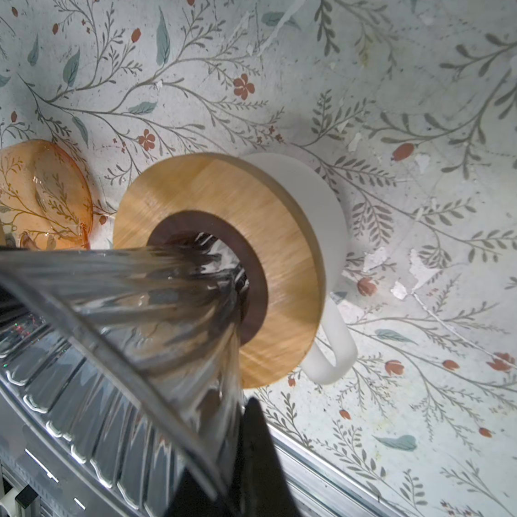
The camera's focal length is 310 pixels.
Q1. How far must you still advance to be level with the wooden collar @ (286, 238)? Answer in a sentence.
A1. In the gripper's forward direction, the gap from the tips to the wooden collar @ (286, 238) measures 4 centimeters.

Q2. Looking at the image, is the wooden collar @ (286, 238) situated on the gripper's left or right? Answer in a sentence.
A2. To bring the tool in line with the wooden collar @ (286, 238), nudge it right.

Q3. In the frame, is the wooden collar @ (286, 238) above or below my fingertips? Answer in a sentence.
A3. The wooden collar @ (286, 238) appears above the fingertips in the frame.

